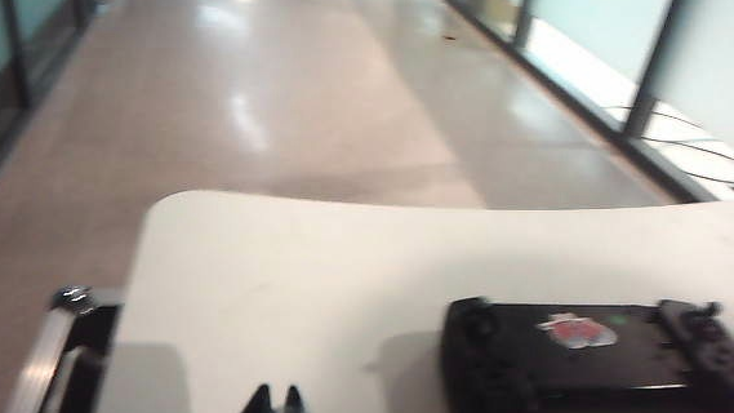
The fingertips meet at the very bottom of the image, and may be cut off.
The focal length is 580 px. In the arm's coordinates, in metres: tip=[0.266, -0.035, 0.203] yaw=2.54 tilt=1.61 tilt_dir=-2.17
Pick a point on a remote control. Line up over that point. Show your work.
Remote control: pixel (579, 358)
Where the gripper would land: below the picture
Gap right in the picture: about 0.185 m
Gap up in the picture: about 0.235 m
Picture right, in the arm's axes = (cos(yaw), sin(yaw)) = (cos(2.54), sin(2.54)) = (-0.824, 0.566)
Picture up, in the arm's axes = (-sin(yaw), cos(yaw)) = (-0.566, -0.824)
Move = gap right * picture right + gap up * picture up = 0.185 * (-0.824, 0.566) + 0.235 * (-0.566, -0.824) = (-0.285, -0.089) m
Target = tip + move = (0.266, -0.035) + (-0.285, -0.089) = (-0.019, -0.124) m
Distance to move = sqrt((-0.285)^2 + (-0.089)^2) = 0.299 m
Lined up before the move (within 0.02 m)? 0.299 >= 0.02, so no
